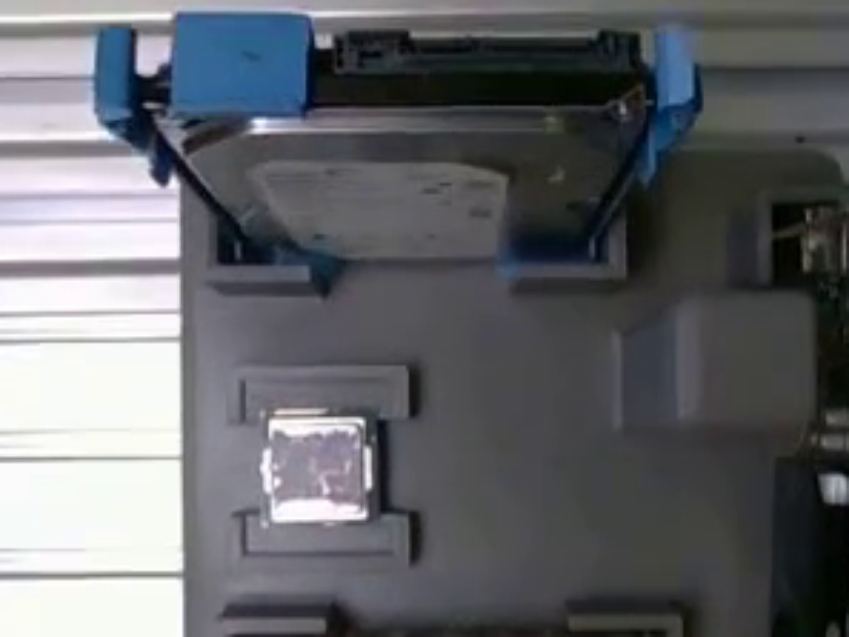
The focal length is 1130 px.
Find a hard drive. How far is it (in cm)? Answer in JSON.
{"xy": [410, 187], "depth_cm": 26.8}
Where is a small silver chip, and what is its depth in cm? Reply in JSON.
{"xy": [315, 464], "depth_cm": 35.4}
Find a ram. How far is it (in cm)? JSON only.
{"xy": [453, 629], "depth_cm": 36.4}
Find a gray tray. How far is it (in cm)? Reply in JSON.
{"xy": [481, 384], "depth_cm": 36.6}
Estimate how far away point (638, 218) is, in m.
0.368
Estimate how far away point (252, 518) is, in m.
0.357
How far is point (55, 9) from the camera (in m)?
0.373
